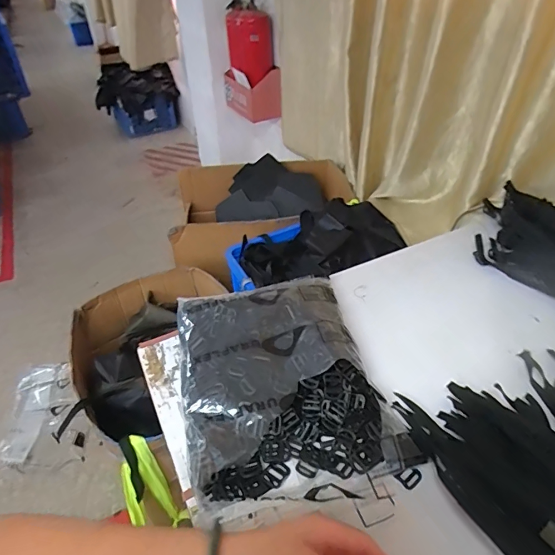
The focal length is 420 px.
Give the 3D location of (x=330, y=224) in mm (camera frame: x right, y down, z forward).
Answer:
(145, -145, 1150)

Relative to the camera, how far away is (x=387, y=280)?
31.30 inches

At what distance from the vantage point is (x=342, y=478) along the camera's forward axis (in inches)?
19.53

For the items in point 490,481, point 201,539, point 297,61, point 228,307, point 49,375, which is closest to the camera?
point 201,539

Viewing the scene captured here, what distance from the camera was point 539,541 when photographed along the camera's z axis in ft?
1.411

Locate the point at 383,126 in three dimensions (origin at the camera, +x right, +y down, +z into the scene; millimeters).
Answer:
(304, -434, 1209)

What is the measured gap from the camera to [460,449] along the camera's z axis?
50.6cm

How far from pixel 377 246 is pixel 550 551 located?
2.552 ft

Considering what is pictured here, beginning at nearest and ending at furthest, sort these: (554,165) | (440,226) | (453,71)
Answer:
(554,165), (453,71), (440,226)

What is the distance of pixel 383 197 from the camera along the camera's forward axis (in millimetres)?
1235

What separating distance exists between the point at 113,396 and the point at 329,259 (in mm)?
623

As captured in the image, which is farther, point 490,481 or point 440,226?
point 440,226

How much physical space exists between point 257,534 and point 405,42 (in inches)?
45.32

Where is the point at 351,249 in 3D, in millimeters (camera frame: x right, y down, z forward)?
(189, -72, 1079)

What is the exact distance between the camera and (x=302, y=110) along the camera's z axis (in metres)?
1.665

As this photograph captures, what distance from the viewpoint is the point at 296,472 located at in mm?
516

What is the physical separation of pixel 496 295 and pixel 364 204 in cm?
59.2

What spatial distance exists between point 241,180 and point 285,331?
41.00 inches

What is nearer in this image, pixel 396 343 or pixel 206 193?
pixel 396 343

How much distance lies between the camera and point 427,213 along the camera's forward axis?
45.30 inches

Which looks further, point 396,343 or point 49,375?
point 49,375

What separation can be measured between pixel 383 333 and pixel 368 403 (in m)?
0.162

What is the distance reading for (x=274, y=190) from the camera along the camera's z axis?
1.550 metres
